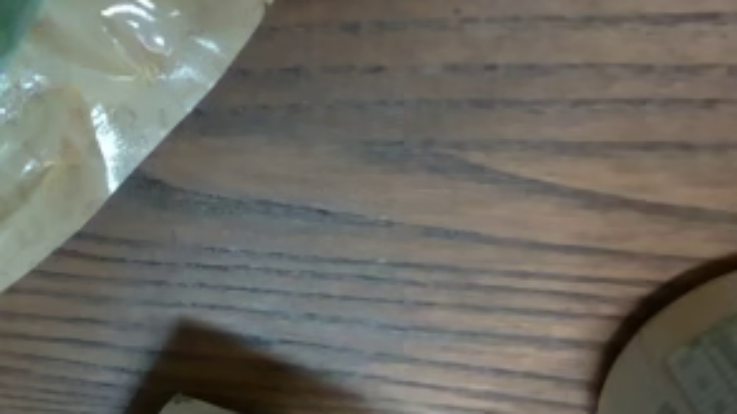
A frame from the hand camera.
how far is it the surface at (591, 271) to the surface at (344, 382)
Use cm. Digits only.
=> 5.3
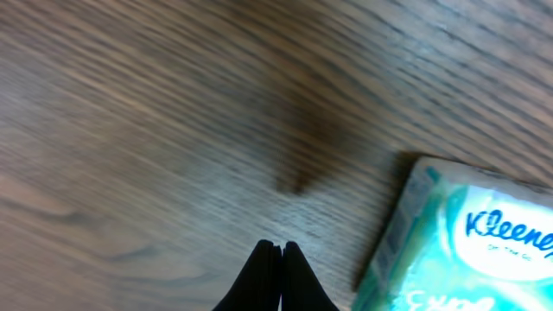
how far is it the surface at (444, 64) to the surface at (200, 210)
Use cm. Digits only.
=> 10.9
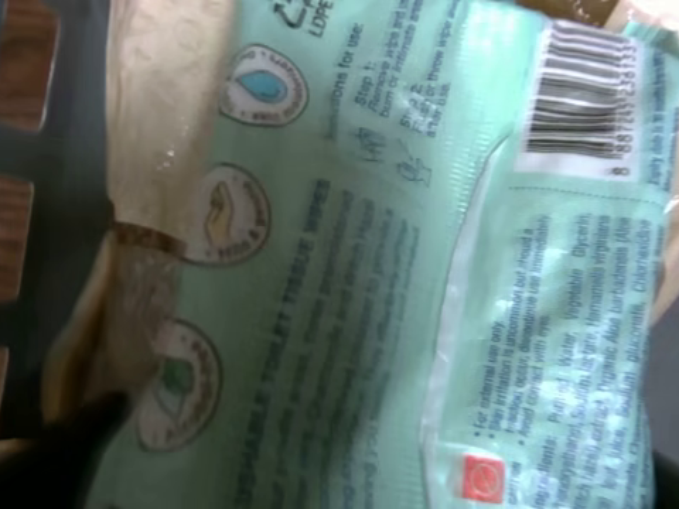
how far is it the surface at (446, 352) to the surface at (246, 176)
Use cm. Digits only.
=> 3.7
